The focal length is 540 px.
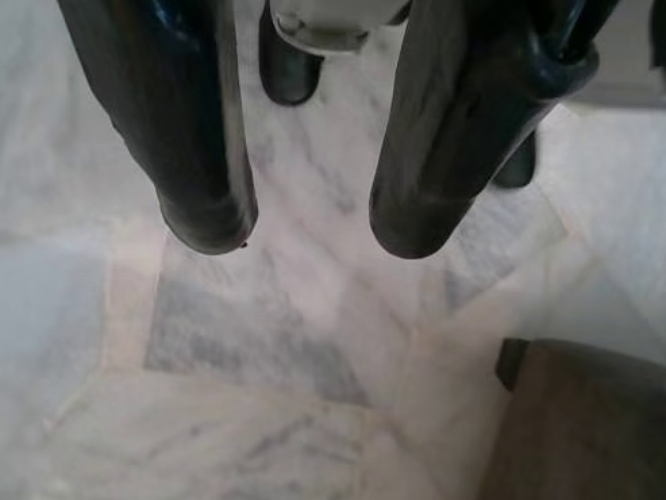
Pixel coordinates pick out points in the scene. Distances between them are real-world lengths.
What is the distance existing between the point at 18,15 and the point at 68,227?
0.240 m

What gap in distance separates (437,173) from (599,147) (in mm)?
683

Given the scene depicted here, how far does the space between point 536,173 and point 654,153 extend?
0.516 feet

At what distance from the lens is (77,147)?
0.592 m

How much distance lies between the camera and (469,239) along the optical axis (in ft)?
2.150

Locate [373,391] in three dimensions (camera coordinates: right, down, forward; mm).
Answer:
(50, 176, 657)

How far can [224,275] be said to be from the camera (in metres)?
0.623

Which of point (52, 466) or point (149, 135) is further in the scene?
point (52, 466)

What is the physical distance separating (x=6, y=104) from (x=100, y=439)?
403mm

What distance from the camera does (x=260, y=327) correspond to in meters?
0.632

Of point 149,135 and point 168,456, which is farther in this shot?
point 168,456

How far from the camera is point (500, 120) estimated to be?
0.206 feet

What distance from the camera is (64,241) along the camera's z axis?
23.47 inches

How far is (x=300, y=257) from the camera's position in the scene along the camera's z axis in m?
0.633

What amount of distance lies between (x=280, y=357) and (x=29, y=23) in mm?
474

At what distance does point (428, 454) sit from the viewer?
2.211ft

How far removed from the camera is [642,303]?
69.6 cm

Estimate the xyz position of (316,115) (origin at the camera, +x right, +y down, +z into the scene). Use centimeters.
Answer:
(-1.9, -15.5, 62.1)

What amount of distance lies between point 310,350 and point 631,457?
37.4 centimetres

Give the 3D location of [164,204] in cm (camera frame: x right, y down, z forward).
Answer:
(-2.6, -0.7, 8.1)

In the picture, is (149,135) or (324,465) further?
(324,465)
